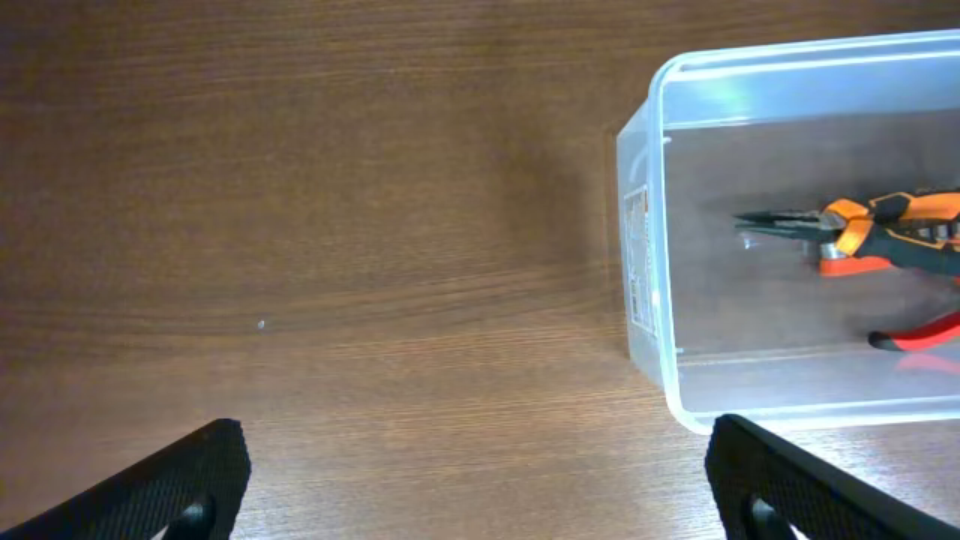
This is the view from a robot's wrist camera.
Question: In the wrist camera image, what side-to-side and up-down translation aligns the tool tip with the container at (x=795, y=126) (inches)?
Answer: Shift it 8.4 in right and 0.6 in up.

Question: How far ahead, along the approach direction, is the pliers at (x=894, y=231) from the gripper fingers (inches)?
Answer: 8.5 in or so.

Question: can u tell if the pliers at (x=894, y=231) is left or right of gripper
Answer: Right, I think.

Question: Tell me how much farther the gripper must advance to line up with the container at (x=795, y=126). In inches, please.
Answer: 10.5 in.

